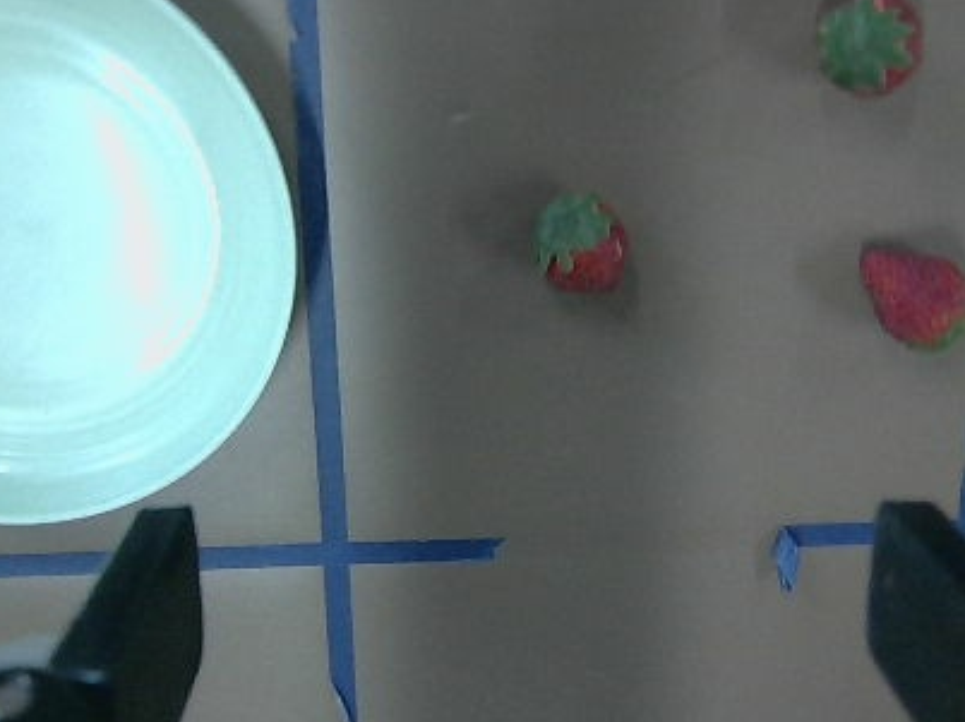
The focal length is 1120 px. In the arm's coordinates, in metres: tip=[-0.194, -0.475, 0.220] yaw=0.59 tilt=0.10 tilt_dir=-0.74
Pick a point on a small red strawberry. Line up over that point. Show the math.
Small red strawberry: pixel (584, 248)
Going straight down, the gripper lands at: (484, 170)
Gap right in the picture: about 0.032 m
Gap up in the picture: about -0.023 m
Picture right, in the arm's axes = (cos(yaw), sin(yaw)) = (cos(0.59), sin(0.59)) = (0.831, 0.556)
Picture up, in the arm's axes = (-sin(yaw), cos(yaw)) = (-0.556, 0.831)
Move = gap right * picture right + gap up * picture up = 0.032 * (0.831, 0.556) + (-0.023) * (-0.556, 0.831) = (0.039, -0.001) m
New position = tip + move = (-0.194, -0.475) + (0.039, -0.001) = (-0.155, -0.476) m
Length of the move = sqrt(0.039^2 + (-0.001)^2) = 0.039 m
Already lined up (within 0.02 m)? 0.039 >= 0.02, so no
